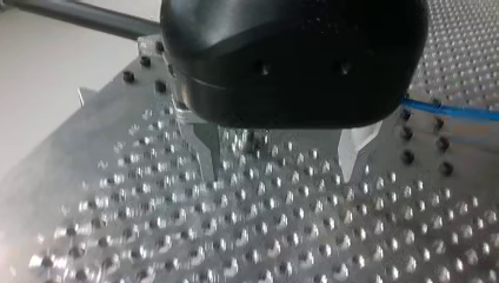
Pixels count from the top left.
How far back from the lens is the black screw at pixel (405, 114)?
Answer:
32.6 centimeters.
